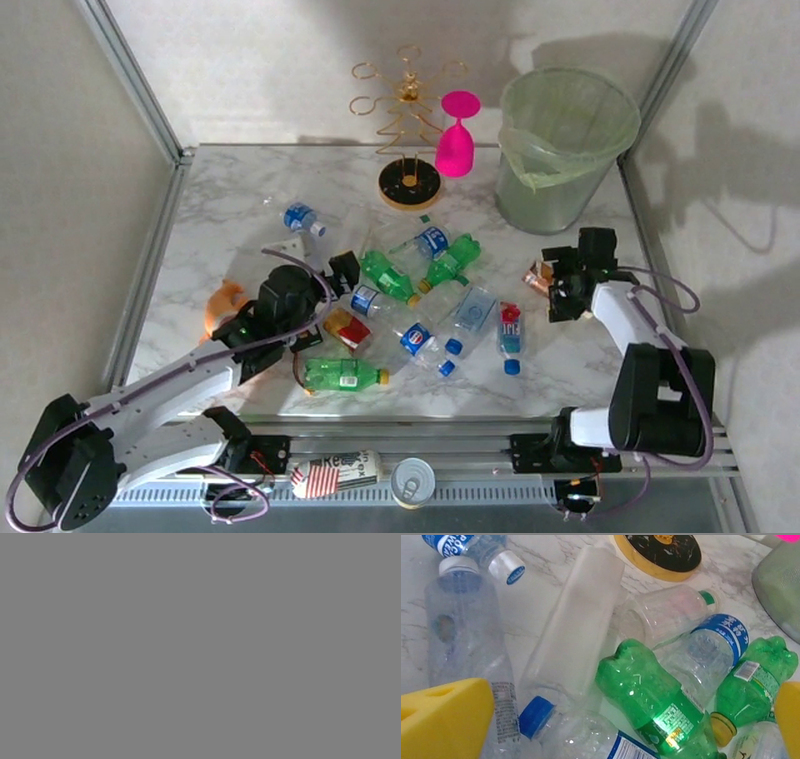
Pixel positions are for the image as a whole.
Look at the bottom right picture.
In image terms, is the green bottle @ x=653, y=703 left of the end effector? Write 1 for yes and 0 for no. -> 0
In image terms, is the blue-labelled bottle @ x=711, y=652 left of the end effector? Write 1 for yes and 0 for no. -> 0
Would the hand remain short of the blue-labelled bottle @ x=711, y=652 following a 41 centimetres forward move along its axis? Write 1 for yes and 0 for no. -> 0
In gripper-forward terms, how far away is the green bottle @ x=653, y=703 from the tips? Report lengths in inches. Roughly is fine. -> 4 inches
